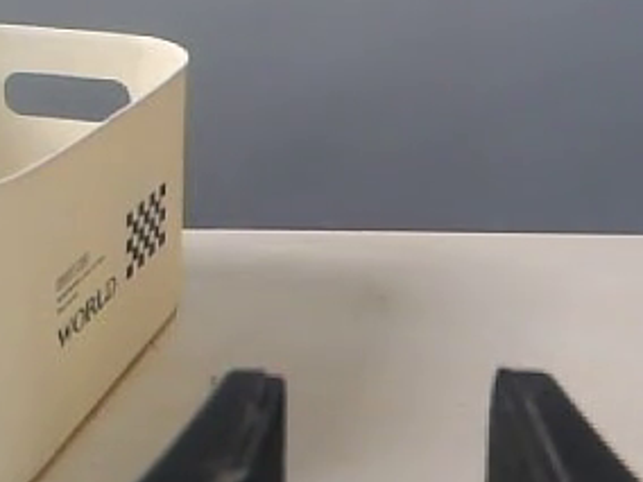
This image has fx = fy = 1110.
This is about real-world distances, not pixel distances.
direct distance pixel (105, 474)–pixel (284, 293) - 0.18m
pixel (596, 403) z distance from camera - 0.55m
pixel (395, 394) camera range - 0.56m
pixel (519, 186) depth value - 1.02m
camera-to-pixel (105, 474) distance - 0.51m
measured depth of pixel (35, 143) - 0.66m
depth to pixel (284, 293) - 0.66m
